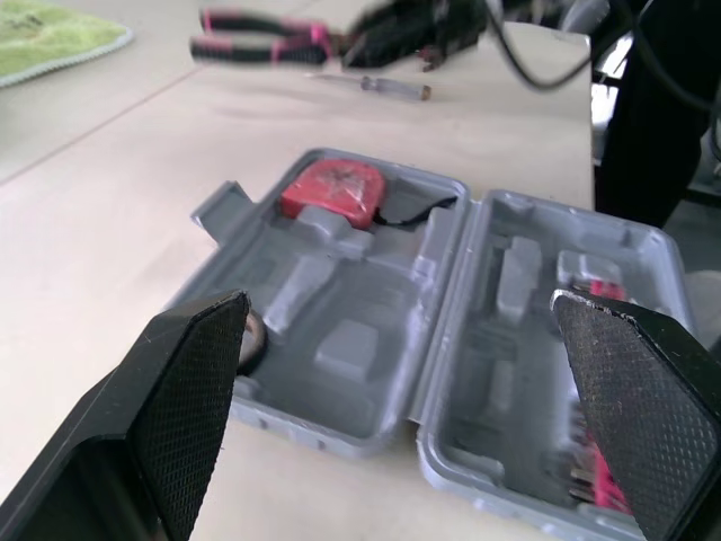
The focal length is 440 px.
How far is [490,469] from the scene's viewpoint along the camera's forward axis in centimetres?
15.9

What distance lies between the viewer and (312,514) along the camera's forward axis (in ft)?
0.531

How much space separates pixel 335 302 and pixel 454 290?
0.063m

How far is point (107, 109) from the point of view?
1.289 feet

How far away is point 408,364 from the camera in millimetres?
199

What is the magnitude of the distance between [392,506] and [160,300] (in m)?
0.155

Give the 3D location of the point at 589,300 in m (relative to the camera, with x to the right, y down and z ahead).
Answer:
(0.046, 0.006, 0.087)

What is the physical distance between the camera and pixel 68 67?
1.500 feet

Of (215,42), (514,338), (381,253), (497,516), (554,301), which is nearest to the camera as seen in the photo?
(554,301)

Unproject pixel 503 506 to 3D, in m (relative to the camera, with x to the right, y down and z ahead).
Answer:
(0.051, 0.085, 0.156)

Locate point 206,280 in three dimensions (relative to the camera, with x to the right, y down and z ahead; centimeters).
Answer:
(-7.9, 0.6, 22.7)

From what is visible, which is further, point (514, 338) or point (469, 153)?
point (469, 153)

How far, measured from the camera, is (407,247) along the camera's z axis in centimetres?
27.0

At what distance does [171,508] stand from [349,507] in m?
0.115

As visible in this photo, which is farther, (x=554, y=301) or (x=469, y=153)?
(x=469, y=153)

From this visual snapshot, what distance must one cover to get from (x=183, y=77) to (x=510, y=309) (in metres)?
0.406

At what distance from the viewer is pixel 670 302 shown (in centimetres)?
23.7

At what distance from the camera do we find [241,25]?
330mm

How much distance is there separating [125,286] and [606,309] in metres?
0.237

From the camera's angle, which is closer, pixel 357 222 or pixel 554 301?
pixel 554 301

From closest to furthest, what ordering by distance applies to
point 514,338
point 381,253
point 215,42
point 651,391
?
point 651,391 < point 514,338 < point 381,253 < point 215,42

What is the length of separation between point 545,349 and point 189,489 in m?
0.188

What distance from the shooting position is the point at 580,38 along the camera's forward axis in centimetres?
58.5
